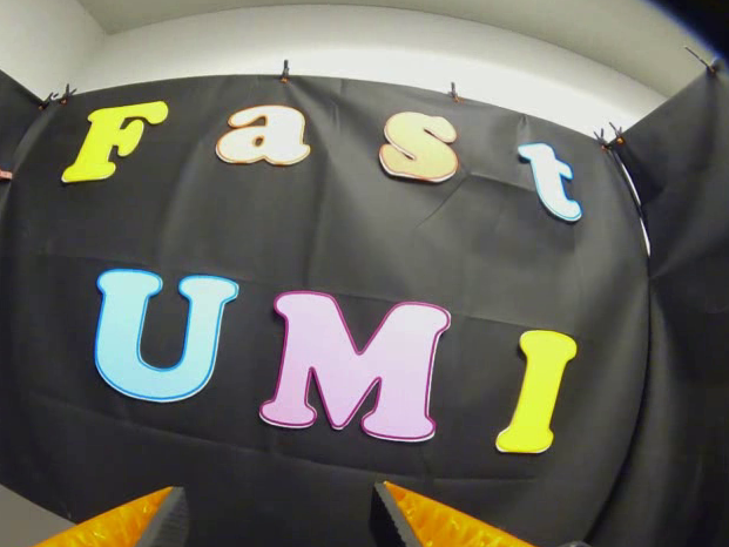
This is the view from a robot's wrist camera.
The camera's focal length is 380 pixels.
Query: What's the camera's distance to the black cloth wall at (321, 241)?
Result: Roughly 79.7 cm from the viewpoint.
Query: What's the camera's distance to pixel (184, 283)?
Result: Roughly 72.8 cm from the viewpoint.
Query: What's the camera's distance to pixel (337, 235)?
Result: Roughly 80.6 cm from the viewpoint.
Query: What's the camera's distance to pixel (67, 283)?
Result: Roughly 68.6 cm from the viewpoint.
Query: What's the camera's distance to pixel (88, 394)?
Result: Roughly 62.4 cm from the viewpoint.
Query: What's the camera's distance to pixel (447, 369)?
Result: Roughly 74.8 cm from the viewpoint.
